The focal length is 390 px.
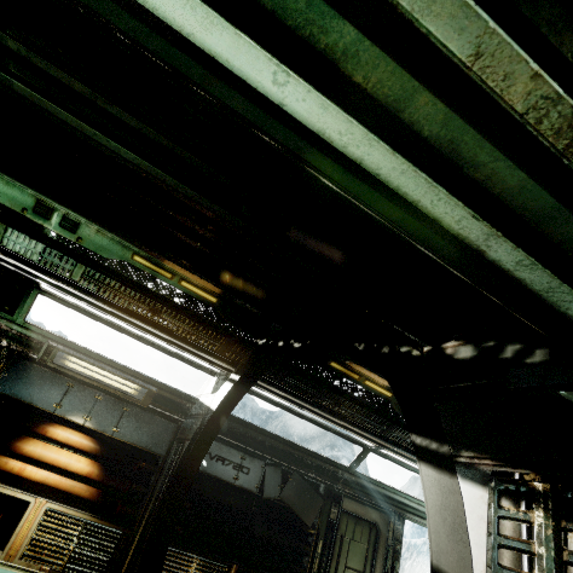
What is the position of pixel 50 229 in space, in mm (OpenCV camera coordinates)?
(-3257, -793, 5190)

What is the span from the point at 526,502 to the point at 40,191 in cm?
572

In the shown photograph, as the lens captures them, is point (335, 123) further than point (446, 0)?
Yes

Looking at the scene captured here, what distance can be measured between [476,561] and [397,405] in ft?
17.6

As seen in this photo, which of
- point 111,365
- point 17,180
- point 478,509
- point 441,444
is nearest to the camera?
point 478,509

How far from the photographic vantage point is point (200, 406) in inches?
282

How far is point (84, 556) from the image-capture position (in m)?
6.28

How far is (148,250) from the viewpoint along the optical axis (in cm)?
537

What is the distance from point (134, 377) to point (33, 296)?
2207 mm

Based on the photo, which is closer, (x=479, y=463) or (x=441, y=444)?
(x=479, y=463)

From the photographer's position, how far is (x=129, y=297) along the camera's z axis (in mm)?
5796

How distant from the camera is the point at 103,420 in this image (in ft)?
22.8

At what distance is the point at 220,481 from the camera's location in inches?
310

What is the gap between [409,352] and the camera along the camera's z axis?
316cm

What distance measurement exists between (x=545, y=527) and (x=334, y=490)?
25.5 ft

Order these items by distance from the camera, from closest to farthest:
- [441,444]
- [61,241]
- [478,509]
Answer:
[478,509] → [441,444] → [61,241]

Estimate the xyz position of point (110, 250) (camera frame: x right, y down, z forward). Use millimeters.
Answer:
(-2506, -511, 5403)

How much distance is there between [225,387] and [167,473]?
6.64ft

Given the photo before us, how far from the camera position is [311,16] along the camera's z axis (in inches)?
32.1

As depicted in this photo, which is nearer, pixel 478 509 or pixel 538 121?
pixel 538 121

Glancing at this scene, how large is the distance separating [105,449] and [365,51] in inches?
304

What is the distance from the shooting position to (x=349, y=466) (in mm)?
8651

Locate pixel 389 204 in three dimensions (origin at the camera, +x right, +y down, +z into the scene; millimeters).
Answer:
(323, -257, 1214)
